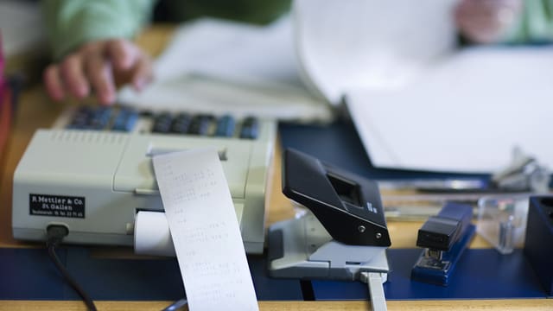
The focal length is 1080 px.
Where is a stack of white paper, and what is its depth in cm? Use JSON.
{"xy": [230, 72], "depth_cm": 135.8}
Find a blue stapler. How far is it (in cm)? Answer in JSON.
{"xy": [443, 244], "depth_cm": 92.6}
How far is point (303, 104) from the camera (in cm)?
126.7
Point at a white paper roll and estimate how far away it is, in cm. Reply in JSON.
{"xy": [153, 234], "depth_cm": 91.6}
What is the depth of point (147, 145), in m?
1.000
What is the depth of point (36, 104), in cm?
129.8
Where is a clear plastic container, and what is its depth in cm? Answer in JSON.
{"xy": [503, 221], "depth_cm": 98.0}
